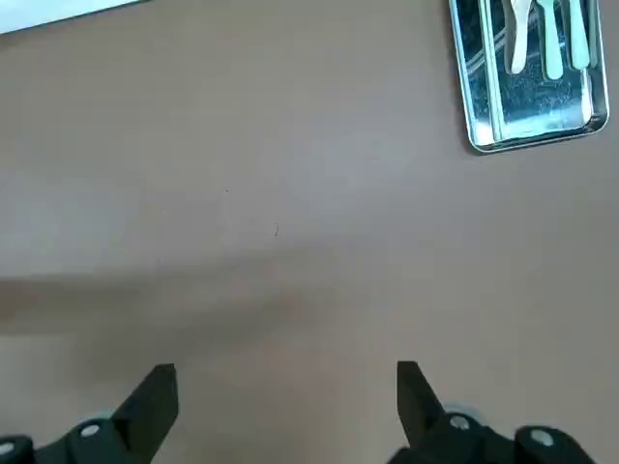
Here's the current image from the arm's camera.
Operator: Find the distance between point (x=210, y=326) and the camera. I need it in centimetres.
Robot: 59.3 cm.
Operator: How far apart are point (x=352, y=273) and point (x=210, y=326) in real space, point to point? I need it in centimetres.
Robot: 24.0 cm.
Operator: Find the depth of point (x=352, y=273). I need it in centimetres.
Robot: 58.0 cm.
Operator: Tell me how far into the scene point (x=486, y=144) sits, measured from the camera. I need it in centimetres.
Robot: 55.6 cm.
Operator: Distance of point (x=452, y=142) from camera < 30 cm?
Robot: No.
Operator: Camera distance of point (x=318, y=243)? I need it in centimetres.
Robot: 57.8 cm.
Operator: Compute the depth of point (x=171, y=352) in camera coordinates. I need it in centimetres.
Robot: 59.8 cm.
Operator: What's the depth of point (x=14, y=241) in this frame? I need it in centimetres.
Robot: 59.2 cm.
